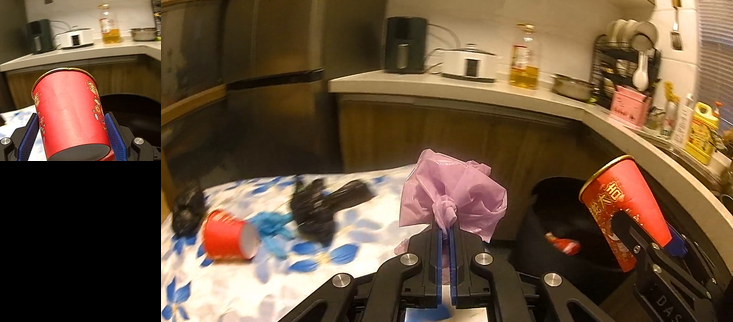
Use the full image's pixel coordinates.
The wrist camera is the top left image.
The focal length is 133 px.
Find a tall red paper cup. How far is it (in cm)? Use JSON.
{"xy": [70, 116], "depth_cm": 9.9}
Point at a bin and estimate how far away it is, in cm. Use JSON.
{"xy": [139, 109], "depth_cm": 31.2}
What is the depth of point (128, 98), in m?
0.33
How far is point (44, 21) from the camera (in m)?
1.09
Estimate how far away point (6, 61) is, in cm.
96.5
